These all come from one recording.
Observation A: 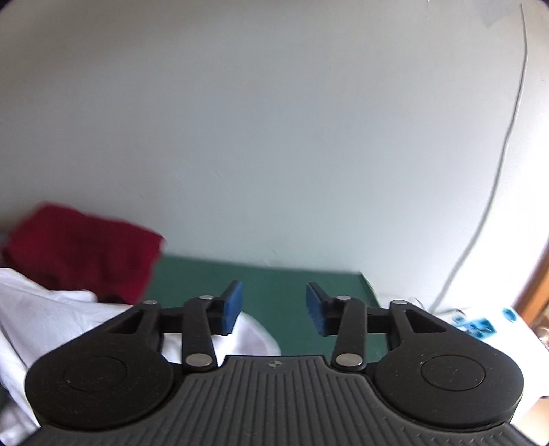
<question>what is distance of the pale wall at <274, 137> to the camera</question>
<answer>41.6 cm</answer>
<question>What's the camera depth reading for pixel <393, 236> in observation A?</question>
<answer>49.7 cm</answer>
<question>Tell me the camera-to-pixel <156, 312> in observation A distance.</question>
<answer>7.9 cm</answer>
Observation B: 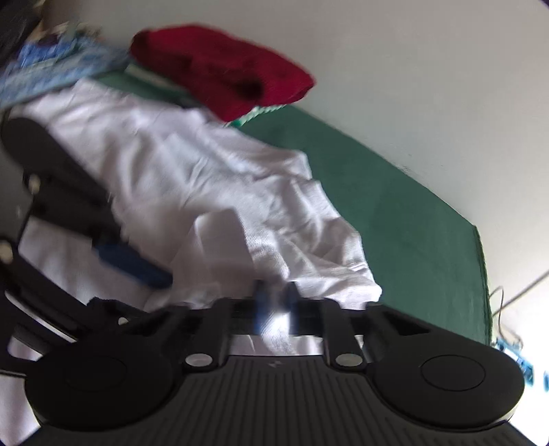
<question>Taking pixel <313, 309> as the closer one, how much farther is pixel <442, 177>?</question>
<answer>27.7 cm</answer>
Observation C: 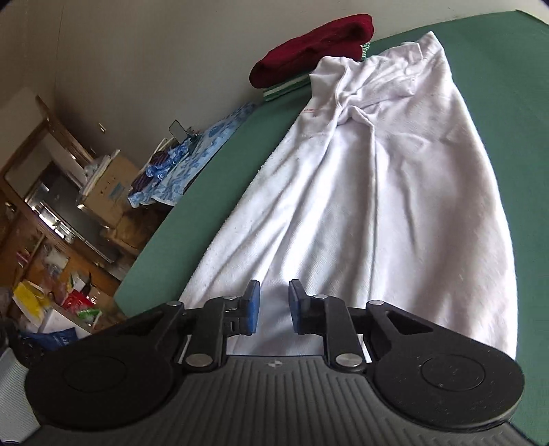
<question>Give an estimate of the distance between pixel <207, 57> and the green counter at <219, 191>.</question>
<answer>64.3 cm</answer>
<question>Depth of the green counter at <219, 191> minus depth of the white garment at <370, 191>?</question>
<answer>23.3 cm</answer>
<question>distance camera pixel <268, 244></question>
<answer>18.9 cm</answer>
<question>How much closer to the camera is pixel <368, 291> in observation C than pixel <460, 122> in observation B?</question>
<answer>16.8 cm</answer>
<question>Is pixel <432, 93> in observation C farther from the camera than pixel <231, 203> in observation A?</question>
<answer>no</answer>
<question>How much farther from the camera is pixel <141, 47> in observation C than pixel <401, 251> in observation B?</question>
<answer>45.5 cm</answer>
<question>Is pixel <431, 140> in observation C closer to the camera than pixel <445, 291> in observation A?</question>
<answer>yes</answer>
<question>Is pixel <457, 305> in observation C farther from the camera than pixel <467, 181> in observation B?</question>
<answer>no</answer>
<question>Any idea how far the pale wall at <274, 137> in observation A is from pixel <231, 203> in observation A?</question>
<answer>14.4 cm</answer>
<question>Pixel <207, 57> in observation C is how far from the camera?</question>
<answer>72.2 cm</answer>
